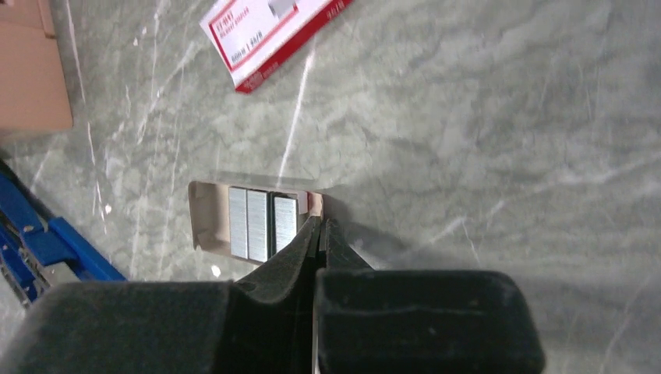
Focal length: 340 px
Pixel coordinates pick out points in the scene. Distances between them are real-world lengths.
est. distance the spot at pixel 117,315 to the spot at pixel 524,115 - 12.1 centimetres.
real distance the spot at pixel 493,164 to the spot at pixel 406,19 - 6.2 centimetres.
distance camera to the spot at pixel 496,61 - 11.4 centimetres.
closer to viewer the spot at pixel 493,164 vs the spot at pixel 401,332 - The spot at pixel 401,332.
